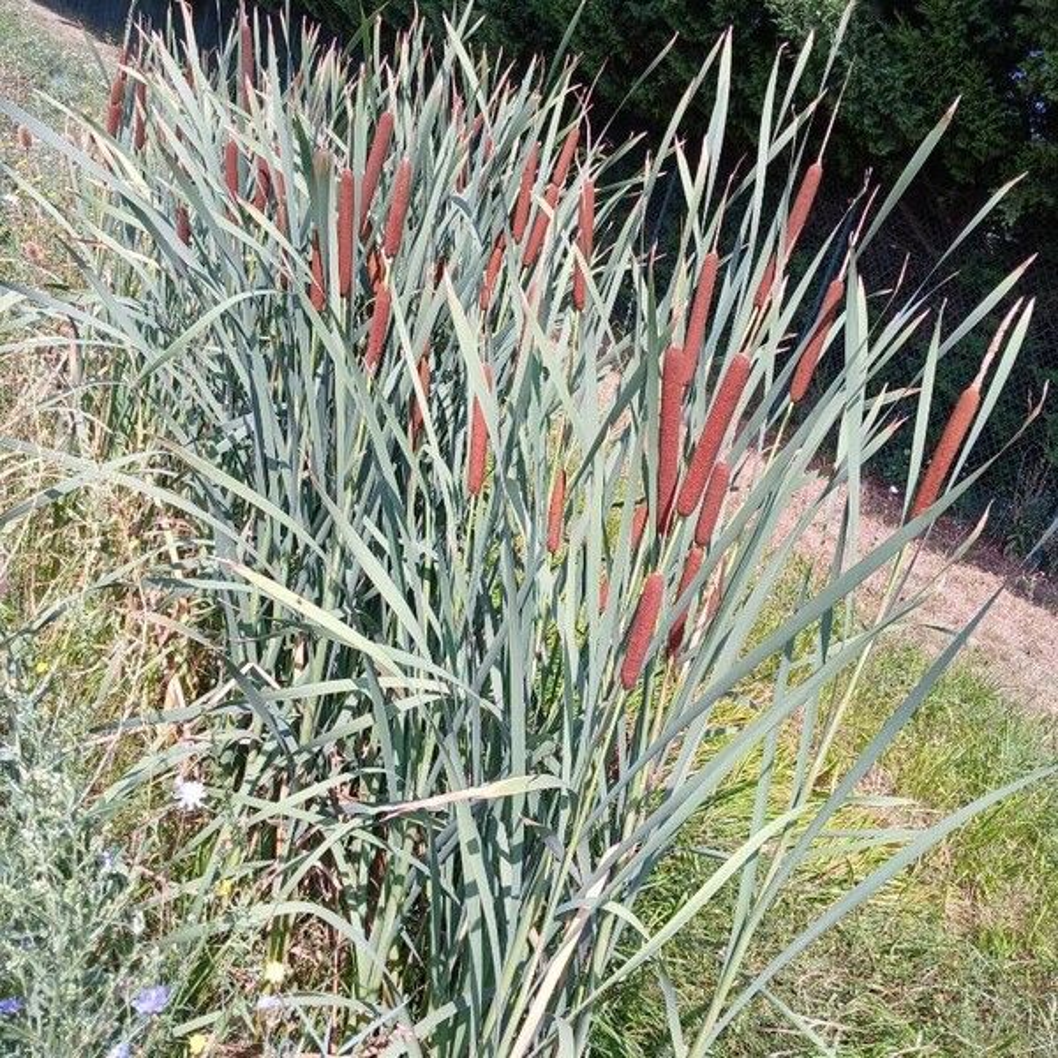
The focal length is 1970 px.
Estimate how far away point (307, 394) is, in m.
2.491
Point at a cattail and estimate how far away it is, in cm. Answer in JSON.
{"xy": [669, 434], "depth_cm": 181.0}
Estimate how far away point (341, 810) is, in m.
2.435
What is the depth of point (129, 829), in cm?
268.4
